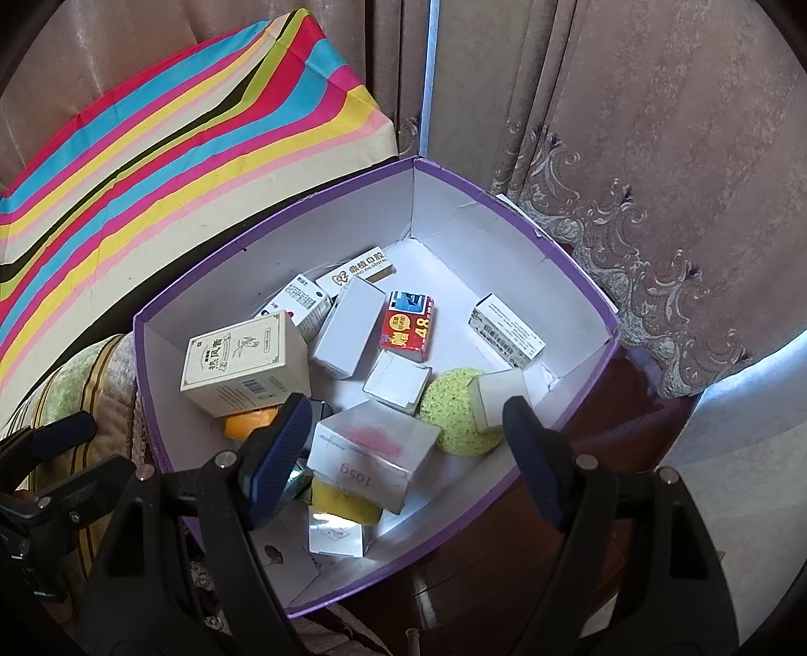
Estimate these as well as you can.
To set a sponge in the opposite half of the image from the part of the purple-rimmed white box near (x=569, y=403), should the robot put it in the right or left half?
Left.
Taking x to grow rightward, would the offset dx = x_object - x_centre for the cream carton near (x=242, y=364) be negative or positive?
Negative.
